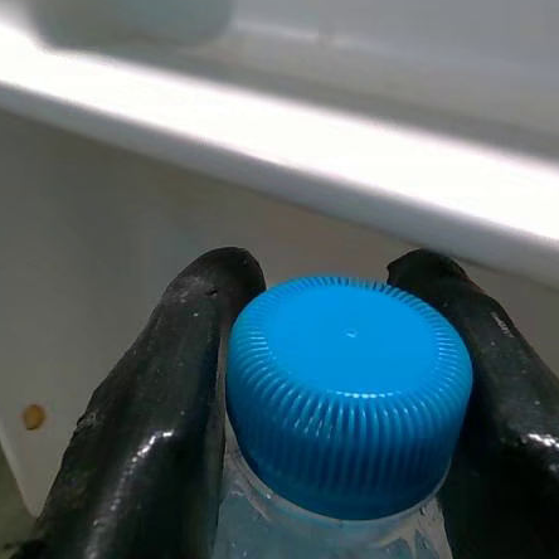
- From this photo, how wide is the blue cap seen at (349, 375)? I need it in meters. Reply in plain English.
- The estimated width of the blue cap seen at (349, 375) is 0.029m.
